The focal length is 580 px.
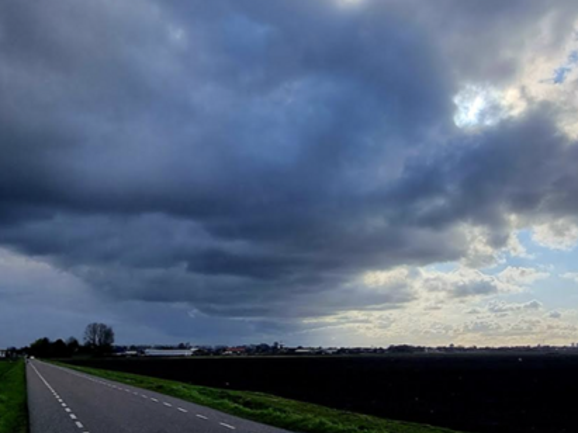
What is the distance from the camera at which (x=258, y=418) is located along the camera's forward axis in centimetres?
2710

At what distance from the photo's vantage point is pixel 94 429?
2143cm

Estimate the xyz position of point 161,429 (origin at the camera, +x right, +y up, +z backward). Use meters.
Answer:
(-4.86, -8.08, -21.68)

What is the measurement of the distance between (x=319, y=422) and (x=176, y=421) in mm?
6102

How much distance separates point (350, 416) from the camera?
103ft

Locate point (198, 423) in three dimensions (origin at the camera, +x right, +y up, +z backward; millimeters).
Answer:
(-3731, -8548, -23688)

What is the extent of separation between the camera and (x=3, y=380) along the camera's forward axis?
59.1 metres

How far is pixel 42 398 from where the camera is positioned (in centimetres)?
3648

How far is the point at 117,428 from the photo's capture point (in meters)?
22.0

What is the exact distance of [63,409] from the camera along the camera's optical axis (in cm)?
2900

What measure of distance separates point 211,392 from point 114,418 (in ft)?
67.2

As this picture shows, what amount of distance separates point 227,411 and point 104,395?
13114mm

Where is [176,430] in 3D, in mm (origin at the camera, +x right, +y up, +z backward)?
(-4218, -8011, -21403)

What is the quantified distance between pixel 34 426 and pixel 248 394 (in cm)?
2414

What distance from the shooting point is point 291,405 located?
3679 centimetres

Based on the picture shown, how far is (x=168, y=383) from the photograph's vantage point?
192 feet

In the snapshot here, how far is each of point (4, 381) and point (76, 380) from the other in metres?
7.47
